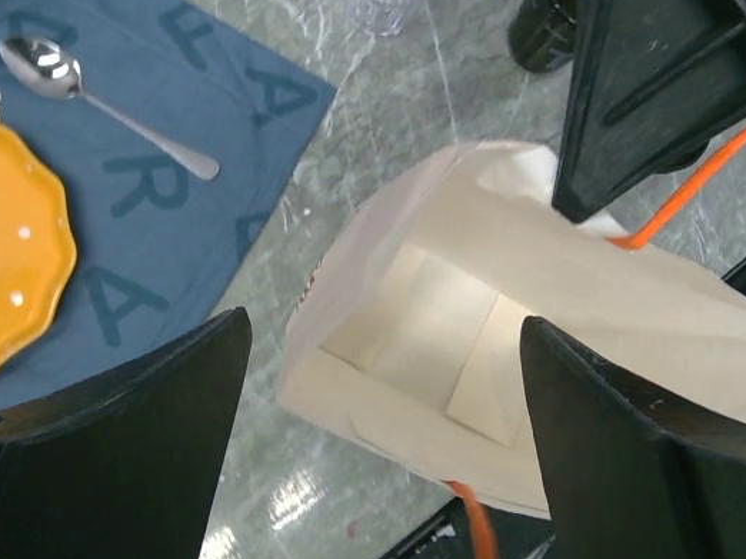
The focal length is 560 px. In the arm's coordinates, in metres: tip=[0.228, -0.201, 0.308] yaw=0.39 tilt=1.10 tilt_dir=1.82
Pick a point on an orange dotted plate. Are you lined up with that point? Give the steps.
Orange dotted plate: pixel (12, 240)
Going straight down, the gripper lands at: (295, 356)
Error right in the image ≈ -0.198 m
Error up in the image ≈ 0.074 m
Image right, in the arm's axes = (cos(yaw), sin(yaw)) = (cos(0.39), sin(0.39)) = (0.925, 0.380)
Image up, in the arm's axes = (-sin(yaw), cos(yaw)) = (-0.380, 0.925)
Move = error right · image right + error up · image up = -0.198 · (0.925, 0.380) + 0.074 · (-0.380, 0.925) = (-0.211, -0.007) m
Target = tip + move = (0.228, -0.201) + (-0.211, -0.007) = (0.017, -0.208) m
Distance to move = √((-0.211)² + (-0.007)²) = 0.211 m
Lined up (within 0.02 m)? 0.211 ≥ 0.02, so no
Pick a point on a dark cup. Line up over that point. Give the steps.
Dark cup: pixel (542, 30)
Going straight down, the gripper lands at: (295, 356)
Error right in the image ≈ 0.181 m
Error up in the image ≈ 0.267 m
Image right, in the arm's axes = (cos(yaw), sin(yaw)) = (cos(0.39), sin(0.39)) = (0.925, 0.380)
Image up, in the arm's axes = (-sin(yaw), cos(yaw)) = (-0.380, 0.925)
Move = error right · image right + error up · image up = 0.181 · (0.925, 0.380) + 0.267 · (-0.380, 0.925) = (0.066, 0.316) m
Target = tip + move = (0.228, -0.201) + (0.066, 0.316) = (0.294, 0.115) m
Distance to move = √(0.066² + 0.316²) = 0.323 m
Already lined up (within 0.02 m)? 0.323 ≥ 0.02, so no
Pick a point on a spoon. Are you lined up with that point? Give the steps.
Spoon: pixel (37, 62)
Going straight down, the gripper lands at: (295, 356)
Error right in the image ≈ -0.196 m
Error up in the image ≈ 0.203 m
Image right, in the arm's axes = (cos(yaw), sin(yaw)) = (cos(0.39), sin(0.39)) = (0.925, 0.380)
Image up, in the arm's axes = (-sin(yaw), cos(yaw)) = (-0.380, 0.925)
Move = error right · image right + error up · image up = -0.196 · (0.925, 0.380) + 0.203 · (-0.380, 0.925) = (-0.258, 0.113) m
Target = tip + move = (0.228, -0.201) + (-0.258, 0.113) = (-0.030, -0.088) m
Distance to move = √((-0.258)² + 0.113²) = 0.282 m
Lined up (within 0.02 m)? 0.282 ≥ 0.02, so no
